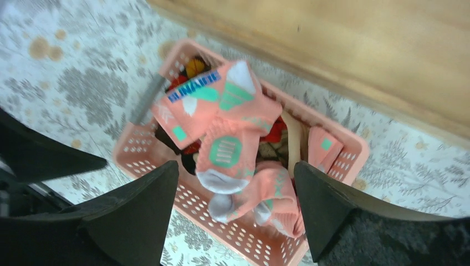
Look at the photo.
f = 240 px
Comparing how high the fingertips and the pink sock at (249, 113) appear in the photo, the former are lower.
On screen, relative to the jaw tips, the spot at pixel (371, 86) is higher.
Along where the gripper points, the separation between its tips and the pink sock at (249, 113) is 16.1cm.
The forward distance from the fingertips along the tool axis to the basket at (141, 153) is 15.0cm.
